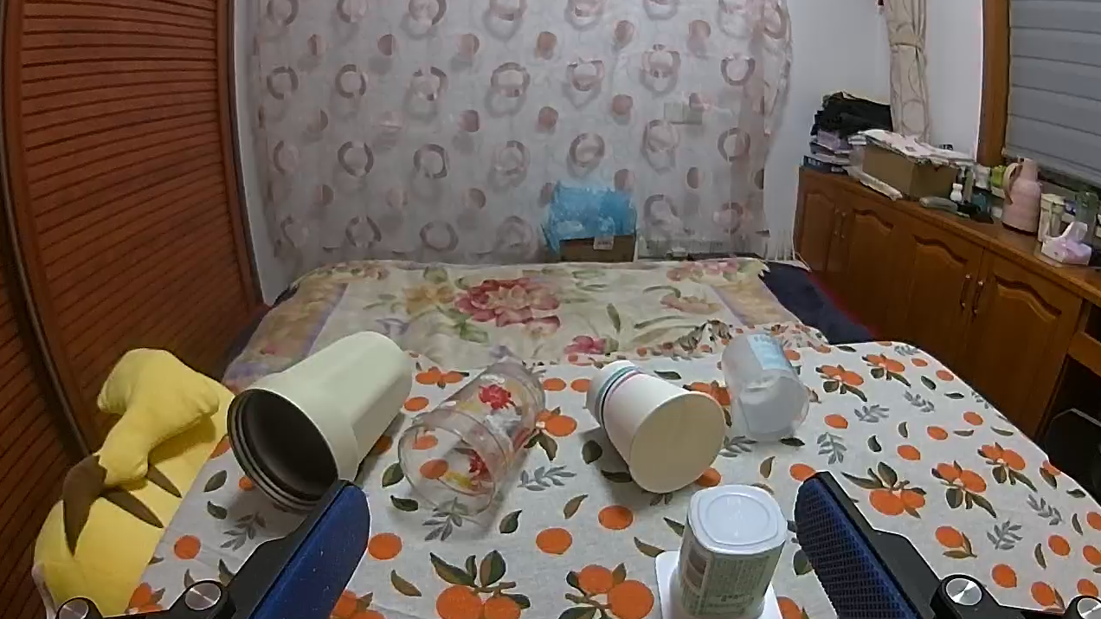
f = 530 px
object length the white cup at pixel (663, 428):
4 inches.
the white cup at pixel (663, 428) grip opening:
2 inches.
